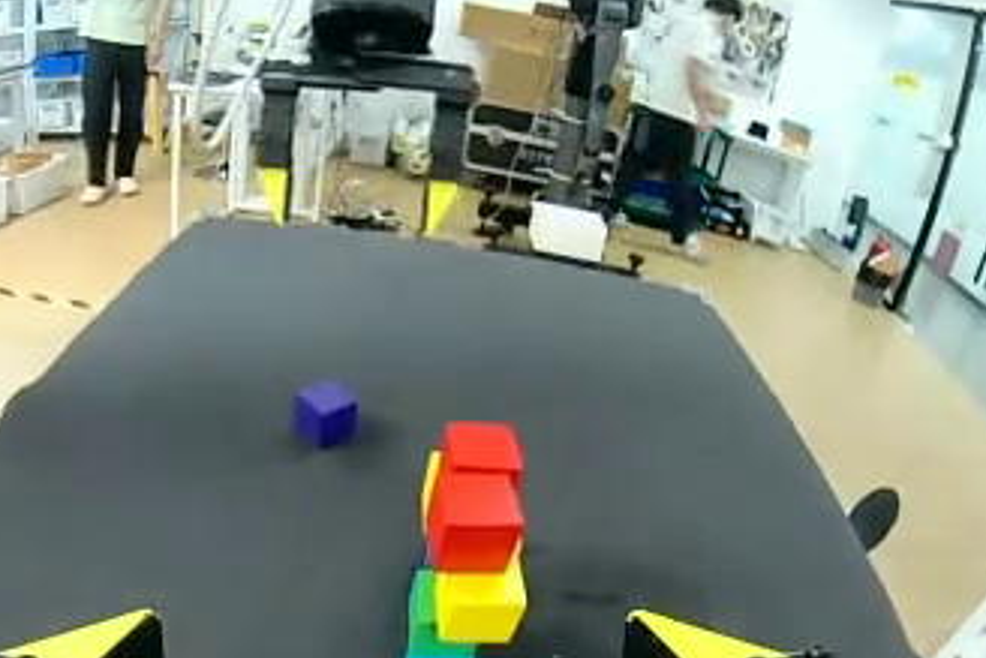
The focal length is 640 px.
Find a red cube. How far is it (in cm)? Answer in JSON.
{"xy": [473, 509], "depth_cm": 23.7}
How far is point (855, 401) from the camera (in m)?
2.266
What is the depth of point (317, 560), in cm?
35.2
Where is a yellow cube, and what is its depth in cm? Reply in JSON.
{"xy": [479, 608], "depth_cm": 24.0}
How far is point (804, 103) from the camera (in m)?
3.868
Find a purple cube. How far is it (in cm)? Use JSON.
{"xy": [326, 407], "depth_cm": 42.6}
